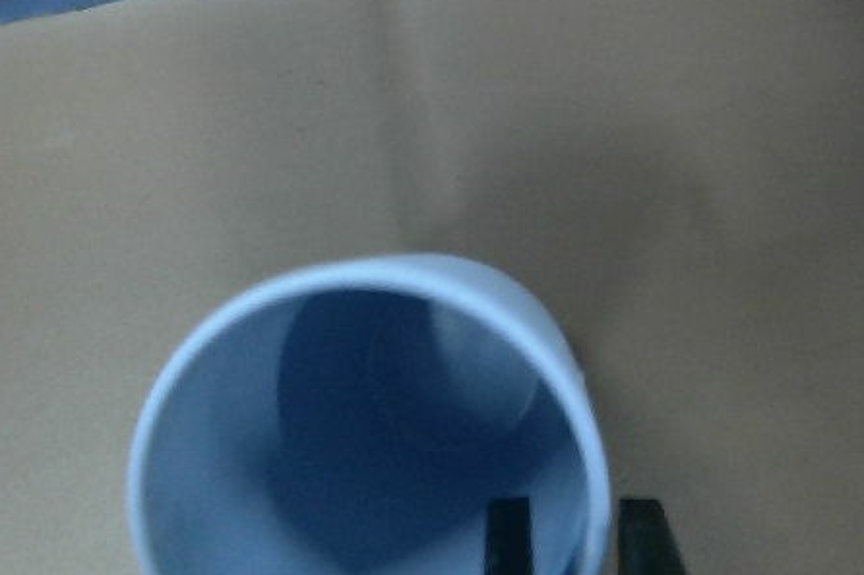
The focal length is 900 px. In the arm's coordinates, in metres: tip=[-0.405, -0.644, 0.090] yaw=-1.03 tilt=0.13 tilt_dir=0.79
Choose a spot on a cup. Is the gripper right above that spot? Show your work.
Cup: at (330, 436)
Going straight down, the gripper lands at: (584, 543)
Offset right in the image ≈ -0.055 m
Offset up in the image ≈ 0.012 m
Image right, in the arm's axes = (cos(yaw), sin(yaw)) = (cos(-1.03), sin(-1.03)) = (0.515, -0.857)
Image up, in the arm's axes = (-sin(yaw), cos(yaw)) = (0.857, 0.515)
Move = offset right · image right + offset up · image up = -0.055 · (0.515, -0.857) + 0.012 · (0.857, 0.515) = (-0.018, 0.053) m
Target = tip + move = (-0.405, -0.644) + (-0.018, 0.053) = (-0.423, -0.591) m
Length of the move = √((-0.018)² + 0.053²) = 0.056 m
Lined up (within 0.02 m)? 0.056 ≥ 0.02, so no
